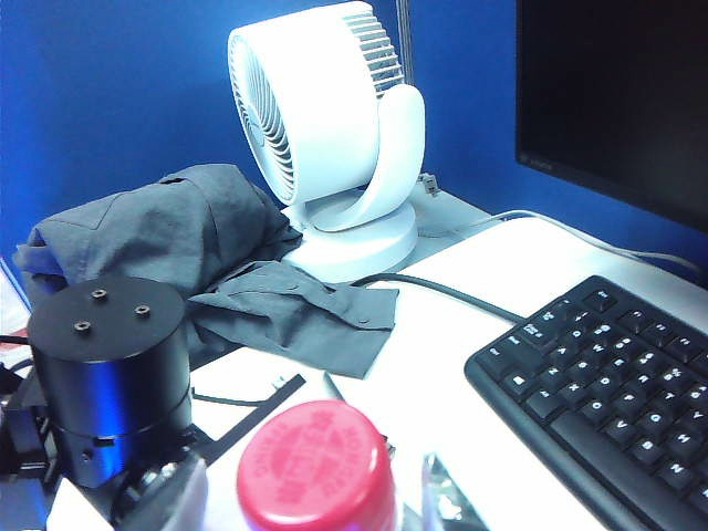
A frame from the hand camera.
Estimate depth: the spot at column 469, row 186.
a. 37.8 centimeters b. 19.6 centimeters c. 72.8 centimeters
c. 72.8 centimeters
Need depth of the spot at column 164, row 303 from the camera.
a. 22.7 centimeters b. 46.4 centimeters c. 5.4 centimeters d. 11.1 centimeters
a. 22.7 centimeters
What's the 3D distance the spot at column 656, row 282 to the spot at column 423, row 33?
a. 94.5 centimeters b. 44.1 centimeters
b. 44.1 centimeters
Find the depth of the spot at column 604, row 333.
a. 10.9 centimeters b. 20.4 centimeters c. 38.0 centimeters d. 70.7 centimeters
c. 38.0 centimeters
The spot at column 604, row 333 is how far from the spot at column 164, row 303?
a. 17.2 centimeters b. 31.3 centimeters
b. 31.3 centimeters
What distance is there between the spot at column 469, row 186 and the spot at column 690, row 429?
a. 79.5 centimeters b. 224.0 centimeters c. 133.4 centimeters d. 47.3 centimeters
d. 47.3 centimeters
